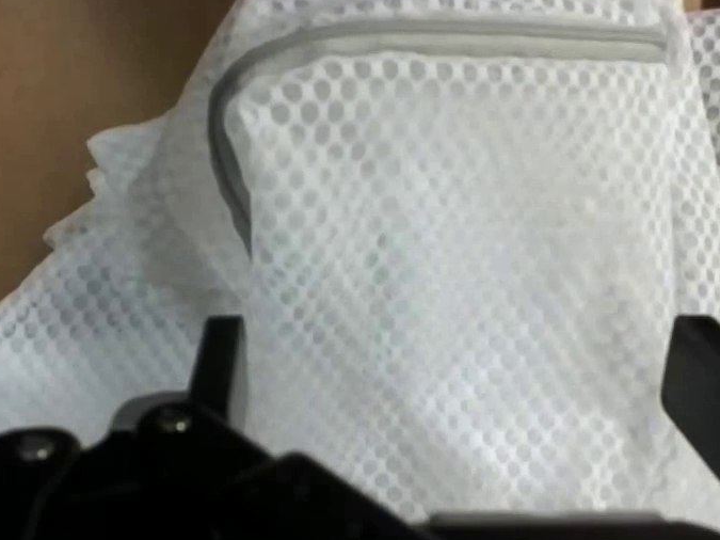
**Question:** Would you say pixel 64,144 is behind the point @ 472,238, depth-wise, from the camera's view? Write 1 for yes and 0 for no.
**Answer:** 1

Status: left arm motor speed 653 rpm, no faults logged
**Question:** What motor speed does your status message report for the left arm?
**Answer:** The left arm motor speed is reported as 653 rpm.

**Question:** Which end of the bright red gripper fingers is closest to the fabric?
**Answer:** The gripper fingers are black, not red.

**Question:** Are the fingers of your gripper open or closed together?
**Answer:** Open, spread apart

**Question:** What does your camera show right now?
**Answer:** White mesh fabric items, the top one with a grey edging strip, lie in a pile on a brown surface between black gripper fingers.

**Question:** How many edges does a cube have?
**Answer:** Twelve edges

